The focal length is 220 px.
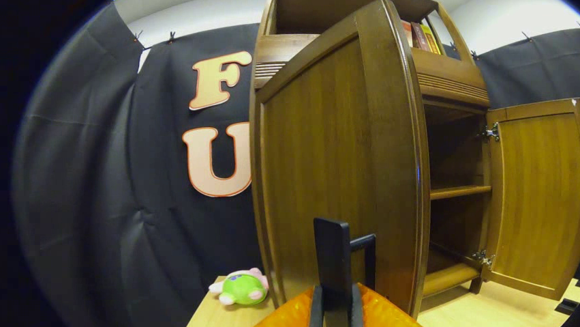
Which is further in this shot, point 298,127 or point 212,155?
point 212,155

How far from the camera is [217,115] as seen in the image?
0.827 meters

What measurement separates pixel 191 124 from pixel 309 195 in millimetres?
768

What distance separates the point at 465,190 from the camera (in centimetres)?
36.2

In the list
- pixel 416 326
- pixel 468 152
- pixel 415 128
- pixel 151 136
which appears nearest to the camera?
pixel 416 326

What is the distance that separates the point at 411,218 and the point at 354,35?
0.585 feet

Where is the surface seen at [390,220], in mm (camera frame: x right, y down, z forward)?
(66, 43, 130)

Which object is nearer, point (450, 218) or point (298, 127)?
point (298, 127)

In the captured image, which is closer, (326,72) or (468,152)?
(326,72)

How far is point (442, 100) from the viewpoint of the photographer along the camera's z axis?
355mm

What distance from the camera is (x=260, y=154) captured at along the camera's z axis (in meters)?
0.357

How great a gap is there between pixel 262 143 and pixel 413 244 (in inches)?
11.42

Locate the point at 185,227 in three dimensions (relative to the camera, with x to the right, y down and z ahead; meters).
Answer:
(-0.469, 0.293, 0.840)

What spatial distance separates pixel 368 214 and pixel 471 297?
0.628 meters

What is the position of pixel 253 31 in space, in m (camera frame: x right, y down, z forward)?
(-0.225, -0.754, 0.908)

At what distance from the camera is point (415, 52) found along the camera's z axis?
1.189 ft

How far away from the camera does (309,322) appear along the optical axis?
0.078 meters

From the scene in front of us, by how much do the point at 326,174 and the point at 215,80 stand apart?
2.787 feet

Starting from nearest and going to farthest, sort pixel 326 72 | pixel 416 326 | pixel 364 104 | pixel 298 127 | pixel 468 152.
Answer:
1. pixel 416 326
2. pixel 364 104
3. pixel 326 72
4. pixel 298 127
5. pixel 468 152

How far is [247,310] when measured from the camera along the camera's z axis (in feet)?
1.707

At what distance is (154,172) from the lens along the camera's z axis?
0.809 metres

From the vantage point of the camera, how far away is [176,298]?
2.328 ft

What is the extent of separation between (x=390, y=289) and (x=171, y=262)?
97.3 centimetres
